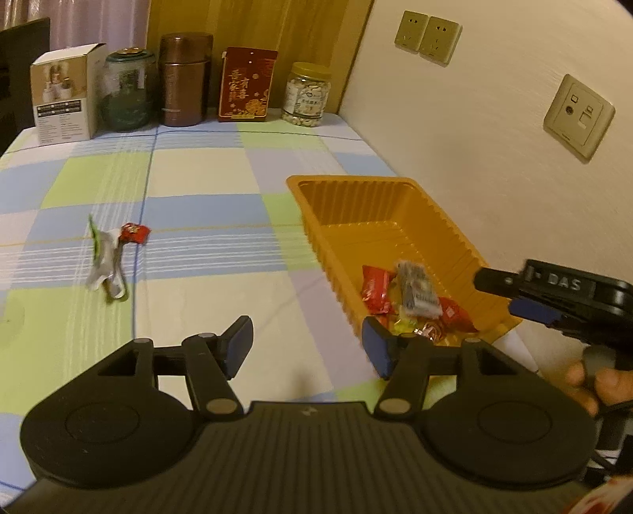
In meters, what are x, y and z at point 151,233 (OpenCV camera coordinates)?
(-0.192, -0.021, 0.328)

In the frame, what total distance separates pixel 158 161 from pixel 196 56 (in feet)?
0.737

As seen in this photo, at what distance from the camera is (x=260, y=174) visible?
18.17 inches

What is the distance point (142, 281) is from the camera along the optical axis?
0.280 m

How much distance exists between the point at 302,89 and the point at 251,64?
5.06 inches

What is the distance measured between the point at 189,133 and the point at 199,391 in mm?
565

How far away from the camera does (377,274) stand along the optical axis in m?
0.318

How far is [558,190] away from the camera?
0.891 ft

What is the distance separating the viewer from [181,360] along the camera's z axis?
0.084 m

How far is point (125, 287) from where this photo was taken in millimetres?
269

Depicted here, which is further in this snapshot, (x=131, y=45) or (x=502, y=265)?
(x=131, y=45)

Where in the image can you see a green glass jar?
(129,91)

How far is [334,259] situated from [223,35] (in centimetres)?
56.7

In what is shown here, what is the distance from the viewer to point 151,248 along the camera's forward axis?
313mm

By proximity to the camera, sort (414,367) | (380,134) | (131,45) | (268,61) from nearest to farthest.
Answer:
(414,367), (268,61), (380,134), (131,45)

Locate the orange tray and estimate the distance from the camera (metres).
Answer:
(317, 186), 0.363 metres

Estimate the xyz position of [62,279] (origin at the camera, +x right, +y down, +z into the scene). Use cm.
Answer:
(-27.6, 3.3, 24.6)

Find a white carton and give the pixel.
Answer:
[65, 93]

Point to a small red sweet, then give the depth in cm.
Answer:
(135, 233), 30.5 cm

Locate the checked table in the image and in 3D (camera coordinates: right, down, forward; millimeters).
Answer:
[206,253], at (-117, 4, 328)

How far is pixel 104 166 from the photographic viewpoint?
1.299ft

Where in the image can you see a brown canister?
[185, 79]

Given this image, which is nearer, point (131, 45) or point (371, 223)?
point (371, 223)
